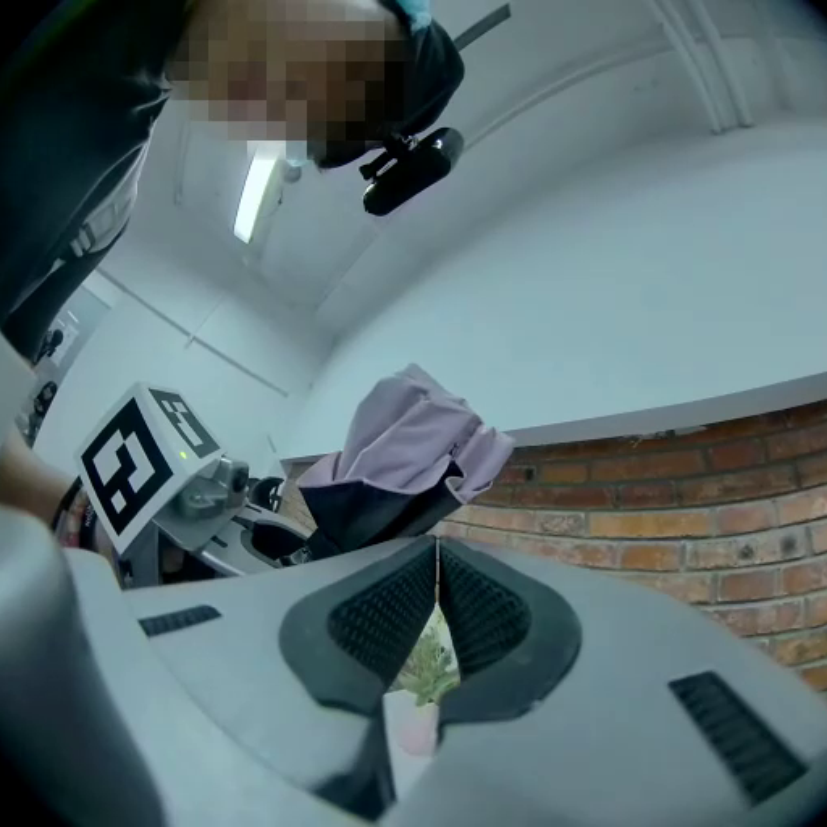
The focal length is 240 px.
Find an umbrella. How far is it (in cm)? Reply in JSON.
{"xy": [411, 436], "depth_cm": 13.3}
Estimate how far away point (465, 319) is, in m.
0.913
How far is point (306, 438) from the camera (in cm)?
179.0
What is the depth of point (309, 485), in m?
0.129
